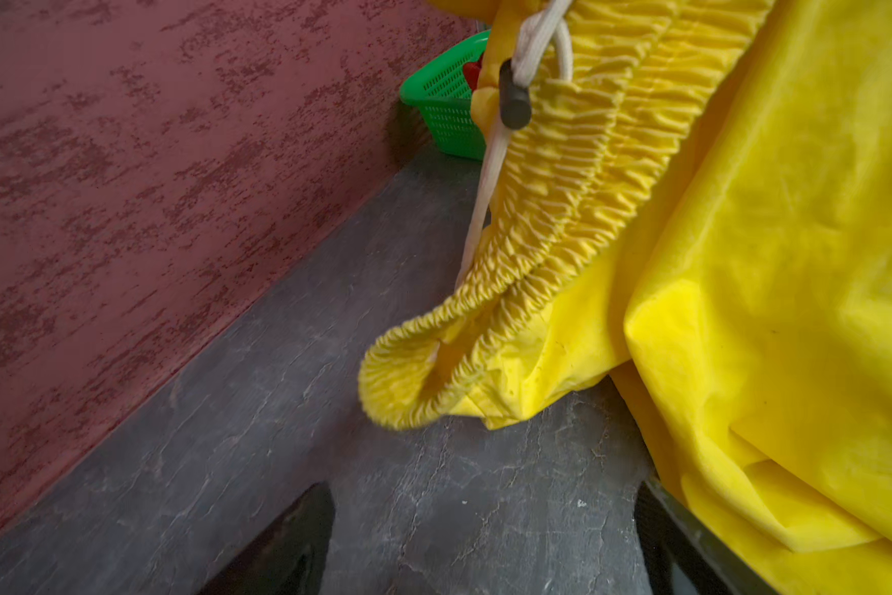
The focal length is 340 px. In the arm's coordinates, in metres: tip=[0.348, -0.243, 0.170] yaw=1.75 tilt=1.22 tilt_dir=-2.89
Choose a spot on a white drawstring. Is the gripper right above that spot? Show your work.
White drawstring: pixel (487, 179)
Where the gripper would land: (534, 577)
Offset right in the picture ≈ 0.012 m (as if seen from straight overhead; perspective puts the point's pixel left of the landing spot)
Offset up in the picture ≈ 0.080 m
Picture right, in the arm's axes = (cos(yaw), sin(yaw)) = (cos(1.75), sin(1.75)) = (-0.178, 0.984)
Picture up, in the arm's axes = (-sin(yaw), cos(yaw)) = (-0.984, -0.178)
Move = offset right × picture right + offset up × picture up = 0.012 × (-0.178, 0.984) + 0.080 × (-0.984, -0.178) = (-0.081, -0.002) m
New position = tip + move = (0.348, -0.243) + (-0.081, -0.002) = (0.267, -0.245) m
Distance to move = √((-0.081)² + (-0.002)²) = 0.081 m
Lined up (within 0.02 m)? 0.081 ≥ 0.02, so no
